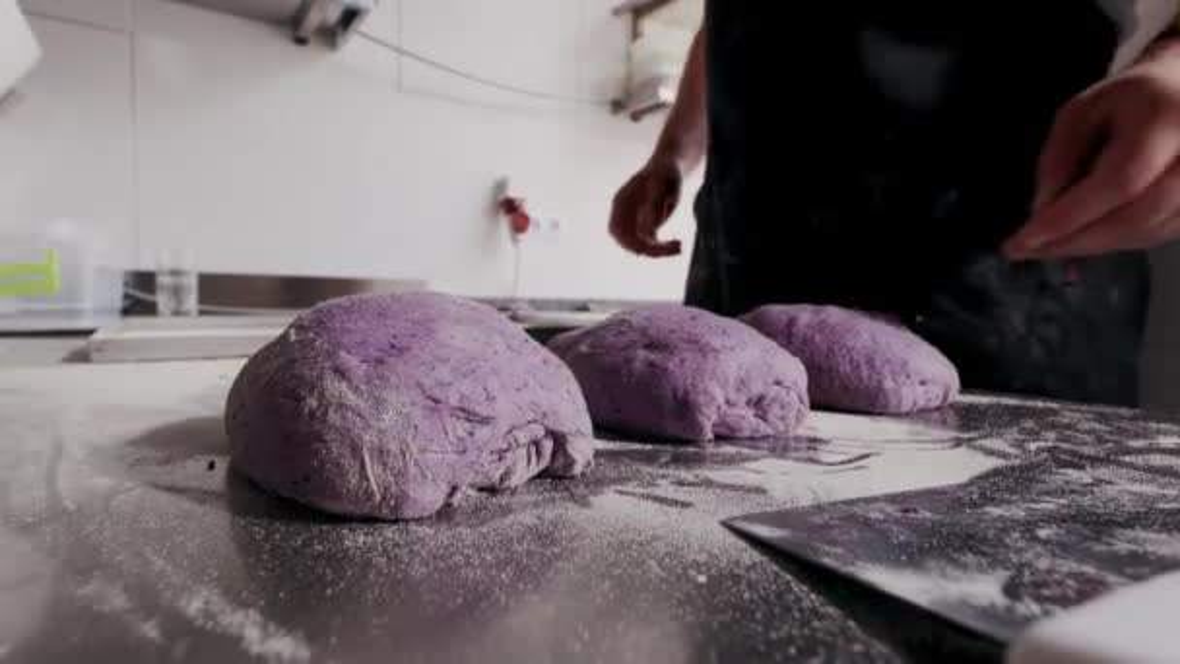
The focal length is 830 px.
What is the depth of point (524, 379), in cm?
56.6
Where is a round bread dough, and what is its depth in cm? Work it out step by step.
Position in the image: (404, 406)
Opposite edges: (226, 410), (583, 402)
Size in the image = √((583 − 226)² + (410 − 402)²) = 357 px
Actual size ≈ 23.0 cm
Depth = focal length × actual size ÷ size in the image = 830 × 23.0 ÷ 357 = 53.5 cm
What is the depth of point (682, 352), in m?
0.682
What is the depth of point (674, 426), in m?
0.668
